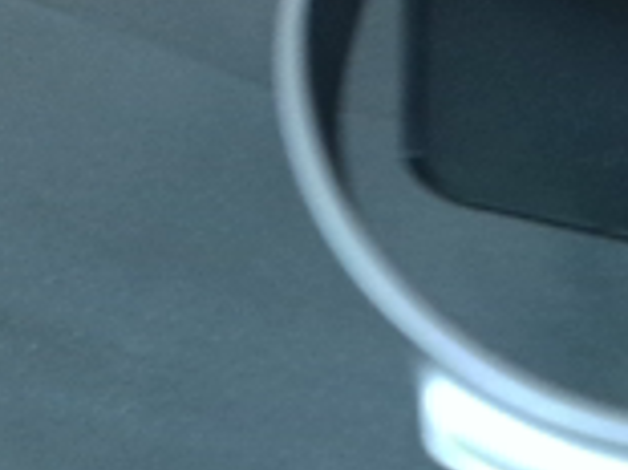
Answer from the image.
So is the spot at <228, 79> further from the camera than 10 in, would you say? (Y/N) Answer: Y
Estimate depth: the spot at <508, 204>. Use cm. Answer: From the lens, the spot at <508, 204> is about 32.8 cm away.
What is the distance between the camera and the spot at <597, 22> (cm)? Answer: The z-distance from the camera to the spot at <597, 22> is 26.5 cm.
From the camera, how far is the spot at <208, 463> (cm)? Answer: Relative to the camera, the spot at <208, 463> sits at a depth of 40.7 cm.
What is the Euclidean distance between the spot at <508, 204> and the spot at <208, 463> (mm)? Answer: The direct distance between the spot at <508, 204> and the spot at <208, 463> works out to 143 mm.
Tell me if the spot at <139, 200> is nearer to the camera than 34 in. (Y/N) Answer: Y
